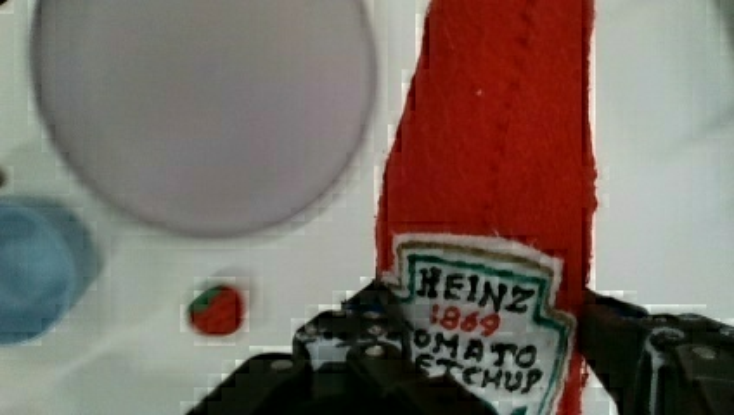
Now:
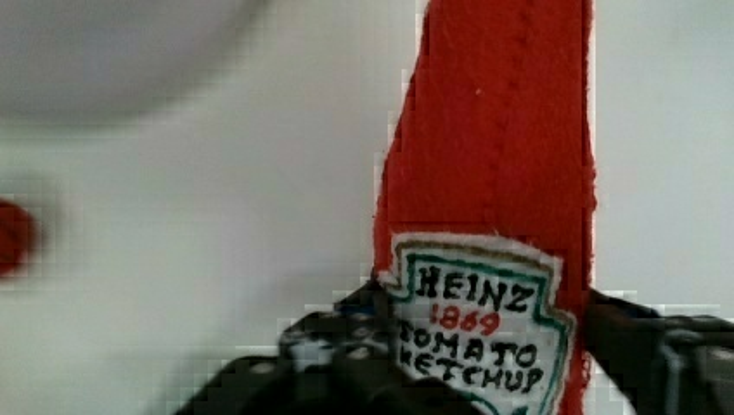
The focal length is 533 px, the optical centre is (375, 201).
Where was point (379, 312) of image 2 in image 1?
on the gripper
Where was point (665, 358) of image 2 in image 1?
on the gripper
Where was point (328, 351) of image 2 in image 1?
on the gripper
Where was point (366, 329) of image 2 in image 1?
on the gripper
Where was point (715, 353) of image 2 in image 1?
on the gripper
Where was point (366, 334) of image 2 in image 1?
on the gripper
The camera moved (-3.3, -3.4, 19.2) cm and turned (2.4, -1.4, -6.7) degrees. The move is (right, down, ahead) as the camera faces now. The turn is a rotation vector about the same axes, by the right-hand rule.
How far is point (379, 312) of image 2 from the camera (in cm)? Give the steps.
Same point in image 1: it moves with the camera, so can't triangulate
Depth by eye ~ 13.4 cm
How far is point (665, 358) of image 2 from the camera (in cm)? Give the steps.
Same point in image 1: it moves with the camera, so can't triangulate
Depth by eye ~ 11.8 cm
